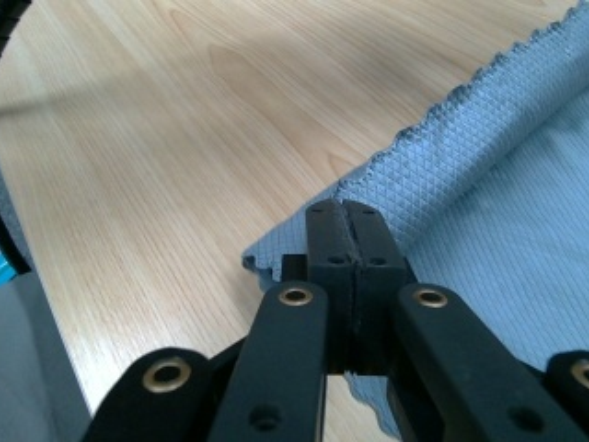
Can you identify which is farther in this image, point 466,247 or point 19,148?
point 19,148

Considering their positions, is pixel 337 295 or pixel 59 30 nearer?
pixel 337 295

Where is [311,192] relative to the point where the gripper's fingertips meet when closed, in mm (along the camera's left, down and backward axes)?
(4, -22, -78)

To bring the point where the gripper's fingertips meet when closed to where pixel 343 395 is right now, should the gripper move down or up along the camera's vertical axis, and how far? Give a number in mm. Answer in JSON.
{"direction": "down", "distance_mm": 48}

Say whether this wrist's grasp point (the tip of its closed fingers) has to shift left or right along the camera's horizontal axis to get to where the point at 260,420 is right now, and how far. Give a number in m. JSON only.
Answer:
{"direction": "left", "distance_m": 0.016}

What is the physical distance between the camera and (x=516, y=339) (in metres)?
0.141

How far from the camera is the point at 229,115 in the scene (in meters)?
0.224

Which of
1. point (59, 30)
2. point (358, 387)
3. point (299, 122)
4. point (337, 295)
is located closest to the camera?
point (337, 295)

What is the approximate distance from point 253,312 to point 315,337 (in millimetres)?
97

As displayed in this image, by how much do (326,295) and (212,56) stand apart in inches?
8.93

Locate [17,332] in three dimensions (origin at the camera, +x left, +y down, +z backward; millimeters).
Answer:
(150, 61, -219)

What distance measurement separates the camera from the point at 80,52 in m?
0.263

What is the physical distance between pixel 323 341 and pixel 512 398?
0.027 m

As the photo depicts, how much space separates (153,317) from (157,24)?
219mm

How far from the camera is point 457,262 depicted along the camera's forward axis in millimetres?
166

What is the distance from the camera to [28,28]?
28.3cm

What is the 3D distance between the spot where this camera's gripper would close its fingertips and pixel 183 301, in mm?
77

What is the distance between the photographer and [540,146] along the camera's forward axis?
0.662 feet

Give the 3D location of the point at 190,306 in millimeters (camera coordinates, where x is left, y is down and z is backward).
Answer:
(41, 34, -158)

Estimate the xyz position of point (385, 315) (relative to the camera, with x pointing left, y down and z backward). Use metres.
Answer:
(-0.018, 0.019, -0.079)

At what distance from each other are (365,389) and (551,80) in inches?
6.39

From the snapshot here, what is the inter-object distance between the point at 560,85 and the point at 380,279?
17.0 centimetres

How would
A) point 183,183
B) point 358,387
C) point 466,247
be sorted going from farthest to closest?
1. point 183,183
2. point 466,247
3. point 358,387

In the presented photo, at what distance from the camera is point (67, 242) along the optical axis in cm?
17.8

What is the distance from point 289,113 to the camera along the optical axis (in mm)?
223

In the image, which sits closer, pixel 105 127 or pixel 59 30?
pixel 105 127

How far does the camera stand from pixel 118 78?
0.809 feet
